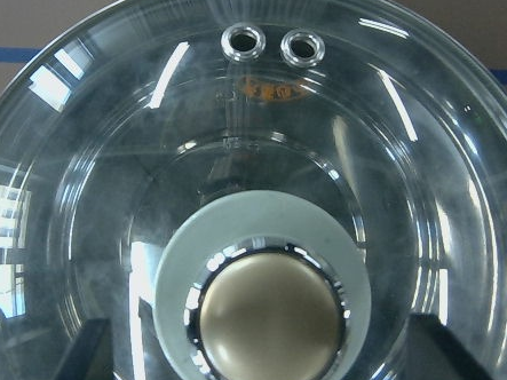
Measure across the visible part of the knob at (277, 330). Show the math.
Real span ≈ 3.9 cm
Endpoints: (210, 277), (327, 370)
Span in pixels = sqrt((327 - 210)^2 + (370 - 277)^2) = 149 px
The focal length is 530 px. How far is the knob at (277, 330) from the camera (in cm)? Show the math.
Distance from the camera = focal length * real span / span in pixels = 530 * 3.9 / 149 = 13.9 cm
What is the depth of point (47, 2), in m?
0.344
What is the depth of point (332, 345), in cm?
14.0
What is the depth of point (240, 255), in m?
0.144
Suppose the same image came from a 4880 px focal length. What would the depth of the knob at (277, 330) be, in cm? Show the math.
Distance from the camera = focal length * real span / span in pixels = 4880 * 3.9 / 149 = 127.7 cm
